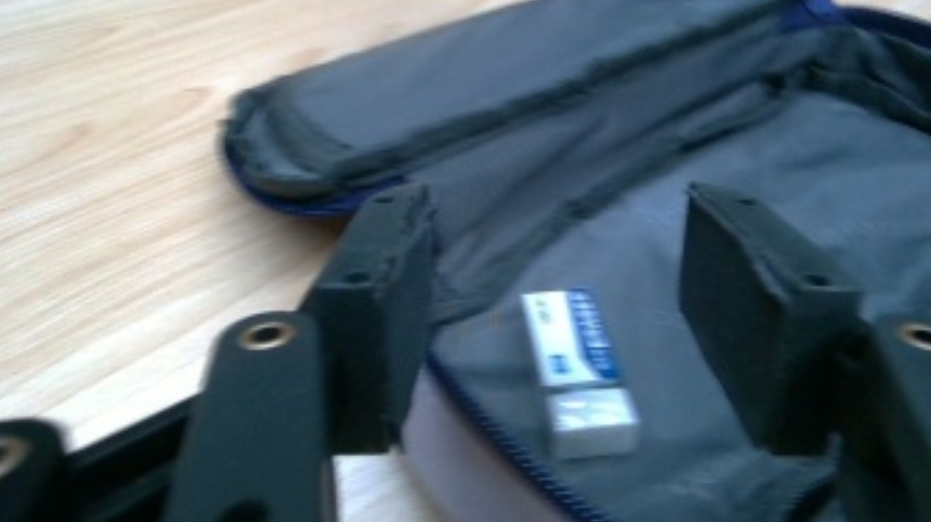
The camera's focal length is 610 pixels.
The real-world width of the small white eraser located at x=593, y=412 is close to 2.0 centimeters.
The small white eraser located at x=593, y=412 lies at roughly 13.9 centimeters from the camera.
